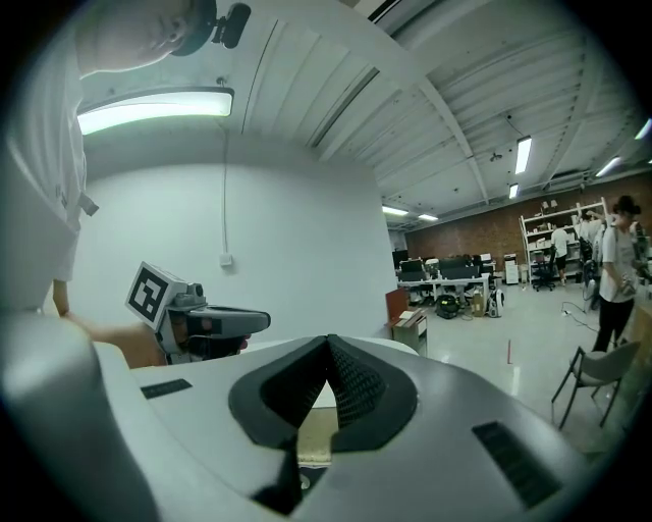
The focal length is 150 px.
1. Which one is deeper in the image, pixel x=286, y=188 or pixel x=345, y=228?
For pixel x=345, y=228 versus pixel x=286, y=188, the deeper object is pixel x=345, y=228.
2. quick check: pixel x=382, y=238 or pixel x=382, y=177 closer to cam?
Between pixel x=382, y=238 and pixel x=382, y=177, the lens is nearest to pixel x=382, y=238.
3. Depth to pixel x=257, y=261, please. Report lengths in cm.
The image puts pixel x=257, y=261 at a depth of 117 centimeters.
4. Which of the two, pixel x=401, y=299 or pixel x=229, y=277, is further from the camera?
When pixel x=401, y=299 and pixel x=229, y=277 are compared by camera distance, the farther is pixel x=401, y=299.
